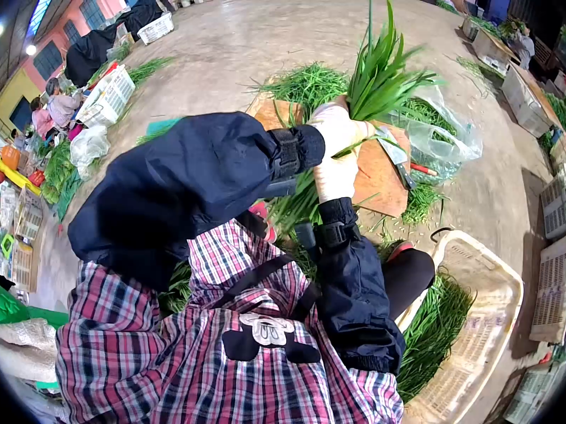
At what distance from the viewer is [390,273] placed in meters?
0.402

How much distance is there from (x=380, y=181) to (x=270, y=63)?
1384 millimetres

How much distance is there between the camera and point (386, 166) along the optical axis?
638 millimetres

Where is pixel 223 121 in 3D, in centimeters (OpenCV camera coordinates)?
(-5.5, -8.4, 18.5)

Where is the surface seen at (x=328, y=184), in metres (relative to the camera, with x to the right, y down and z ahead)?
(0.065, -0.040, 0.307)

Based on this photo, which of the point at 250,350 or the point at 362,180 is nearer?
the point at 250,350

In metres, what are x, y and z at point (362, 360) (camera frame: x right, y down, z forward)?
(0.102, 0.196, 0.222)

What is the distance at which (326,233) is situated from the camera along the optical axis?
32.0cm

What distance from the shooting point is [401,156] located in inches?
25.78

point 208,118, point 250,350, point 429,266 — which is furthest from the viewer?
point 429,266

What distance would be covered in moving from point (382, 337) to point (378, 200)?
0.444m

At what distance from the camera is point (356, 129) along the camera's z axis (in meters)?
0.248

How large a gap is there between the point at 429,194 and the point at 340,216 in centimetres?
79.3

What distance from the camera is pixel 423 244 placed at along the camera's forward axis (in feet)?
2.615

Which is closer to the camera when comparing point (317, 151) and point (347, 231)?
point (317, 151)

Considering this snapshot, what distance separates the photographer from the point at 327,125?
24.6cm

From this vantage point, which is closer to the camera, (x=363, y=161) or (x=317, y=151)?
(x=317, y=151)

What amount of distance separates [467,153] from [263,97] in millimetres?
1153

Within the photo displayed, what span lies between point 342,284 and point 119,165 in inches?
11.92

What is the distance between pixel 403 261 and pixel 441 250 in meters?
0.168

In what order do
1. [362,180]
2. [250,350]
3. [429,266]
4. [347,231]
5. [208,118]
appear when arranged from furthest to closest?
[362,180] > [429,266] > [347,231] > [250,350] > [208,118]

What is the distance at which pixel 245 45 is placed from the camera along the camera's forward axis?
1.562 meters

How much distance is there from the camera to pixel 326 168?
307mm
